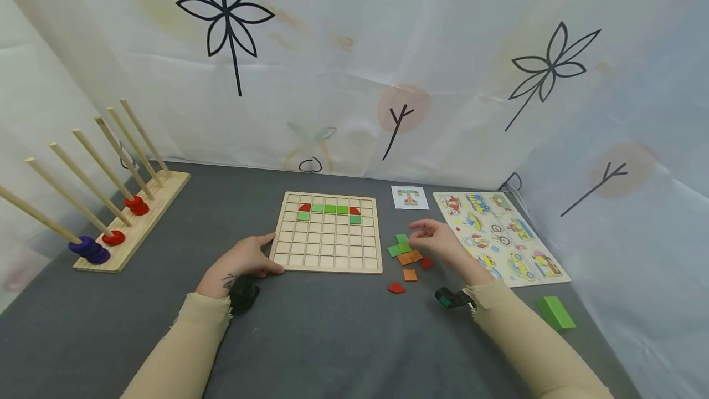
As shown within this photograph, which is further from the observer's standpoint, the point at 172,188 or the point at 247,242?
the point at 172,188

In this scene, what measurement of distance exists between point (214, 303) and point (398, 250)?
1.152 feet

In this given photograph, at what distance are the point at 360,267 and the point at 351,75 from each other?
0.420m

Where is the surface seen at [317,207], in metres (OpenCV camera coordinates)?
(-0.092, 0.022, 0.615)

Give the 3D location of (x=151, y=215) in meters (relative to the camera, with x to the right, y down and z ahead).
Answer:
(-0.421, 0.038, 0.534)

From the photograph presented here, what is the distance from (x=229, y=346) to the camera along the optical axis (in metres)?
0.388

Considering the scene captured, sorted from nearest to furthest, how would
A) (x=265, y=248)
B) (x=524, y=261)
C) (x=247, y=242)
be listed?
(x=247, y=242) → (x=265, y=248) → (x=524, y=261)

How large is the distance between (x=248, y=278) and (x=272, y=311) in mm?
75

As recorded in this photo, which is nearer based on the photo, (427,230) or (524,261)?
(427,230)

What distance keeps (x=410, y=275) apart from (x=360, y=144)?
34.9 cm

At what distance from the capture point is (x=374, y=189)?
2.282ft

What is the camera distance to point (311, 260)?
1.686 ft

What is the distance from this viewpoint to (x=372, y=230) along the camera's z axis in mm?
586

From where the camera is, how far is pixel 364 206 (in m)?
0.634

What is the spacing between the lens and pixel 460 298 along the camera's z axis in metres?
0.426

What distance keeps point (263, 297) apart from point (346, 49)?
1.685 feet

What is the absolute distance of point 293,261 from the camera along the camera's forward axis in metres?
0.508

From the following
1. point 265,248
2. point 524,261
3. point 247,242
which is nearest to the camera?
point 247,242

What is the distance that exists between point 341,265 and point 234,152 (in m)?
0.413

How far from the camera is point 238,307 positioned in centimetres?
42.3

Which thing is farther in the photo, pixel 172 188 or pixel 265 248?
pixel 172 188

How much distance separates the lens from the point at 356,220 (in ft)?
1.985

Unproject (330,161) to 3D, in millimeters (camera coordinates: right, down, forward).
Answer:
(-68, -111, 692)
